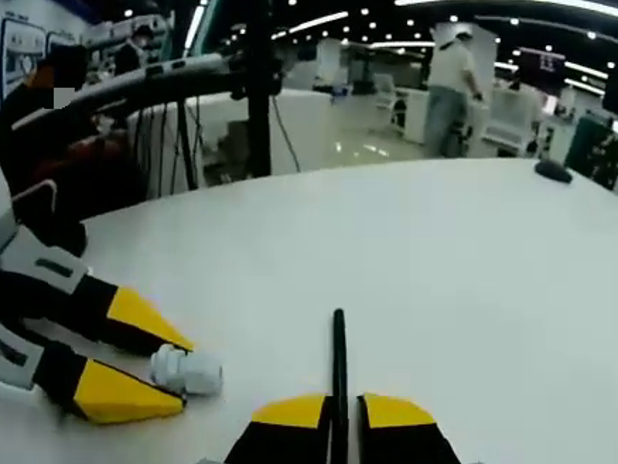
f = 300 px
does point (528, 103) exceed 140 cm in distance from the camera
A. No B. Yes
B
